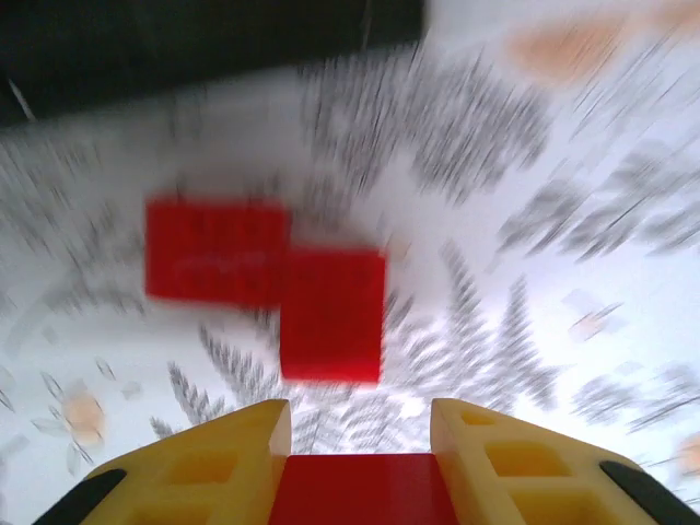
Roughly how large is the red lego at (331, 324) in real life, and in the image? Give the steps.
Physical span: about 4.0 cm
Endpoints: (329, 379), (334, 249)
Span in pixels = sqrt((334 - 329)^2 + (379 - 249)^2) = 130 px
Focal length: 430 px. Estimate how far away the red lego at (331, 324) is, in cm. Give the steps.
Depth = focal length * physical span / span in pixels = 430 * 4.0 / 130 = 13.2 cm
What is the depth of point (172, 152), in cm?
14.1
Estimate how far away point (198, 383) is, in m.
0.15
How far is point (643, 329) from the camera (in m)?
0.15
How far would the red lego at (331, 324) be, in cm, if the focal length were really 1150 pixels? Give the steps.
Depth = focal length * physical span / span in pixels = 1150 * 4.0 / 130 = 35.4 cm
